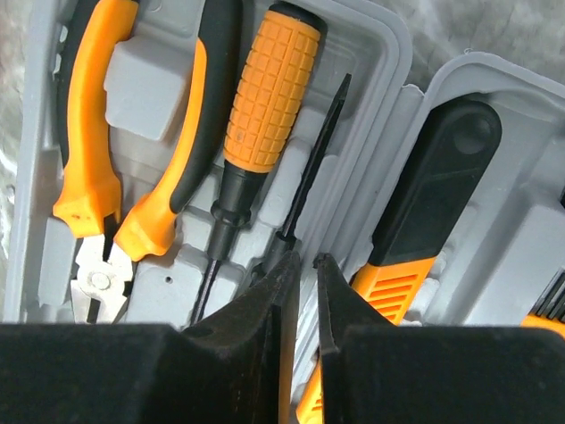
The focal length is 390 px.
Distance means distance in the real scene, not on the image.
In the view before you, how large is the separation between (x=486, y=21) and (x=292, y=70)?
74 millimetres

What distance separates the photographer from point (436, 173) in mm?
128

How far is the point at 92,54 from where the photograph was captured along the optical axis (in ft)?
0.453

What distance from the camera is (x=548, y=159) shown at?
13.7cm

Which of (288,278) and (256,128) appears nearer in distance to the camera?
(288,278)

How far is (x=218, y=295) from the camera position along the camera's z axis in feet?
0.537

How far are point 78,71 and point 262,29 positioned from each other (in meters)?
0.066

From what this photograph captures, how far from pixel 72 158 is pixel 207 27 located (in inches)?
2.74

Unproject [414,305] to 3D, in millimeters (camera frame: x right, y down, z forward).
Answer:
(57, 40, 161)

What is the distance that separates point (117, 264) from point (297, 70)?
4.19 inches

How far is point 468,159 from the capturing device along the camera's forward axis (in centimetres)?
12.6

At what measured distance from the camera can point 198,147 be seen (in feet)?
0.471

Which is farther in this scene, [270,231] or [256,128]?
[270,231]

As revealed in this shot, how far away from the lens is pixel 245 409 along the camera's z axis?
0.194 ft

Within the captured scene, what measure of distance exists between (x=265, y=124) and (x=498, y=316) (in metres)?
0.120

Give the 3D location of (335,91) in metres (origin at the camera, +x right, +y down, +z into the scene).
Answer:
(0.019, -0.043, 0.137)

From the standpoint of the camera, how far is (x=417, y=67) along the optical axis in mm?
140

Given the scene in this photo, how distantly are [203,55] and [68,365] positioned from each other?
11.8 cm

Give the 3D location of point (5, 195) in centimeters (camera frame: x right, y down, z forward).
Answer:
(-12.5, -0.7, 18.9)

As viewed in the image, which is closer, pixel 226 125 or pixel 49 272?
pixel 226 125

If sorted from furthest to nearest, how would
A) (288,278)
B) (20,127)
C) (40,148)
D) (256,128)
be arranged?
(20,127)
(40,148)
(256,128)
(288,278)

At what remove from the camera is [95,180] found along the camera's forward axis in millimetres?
155

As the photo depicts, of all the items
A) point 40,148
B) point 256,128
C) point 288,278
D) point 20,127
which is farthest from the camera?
point 20,127
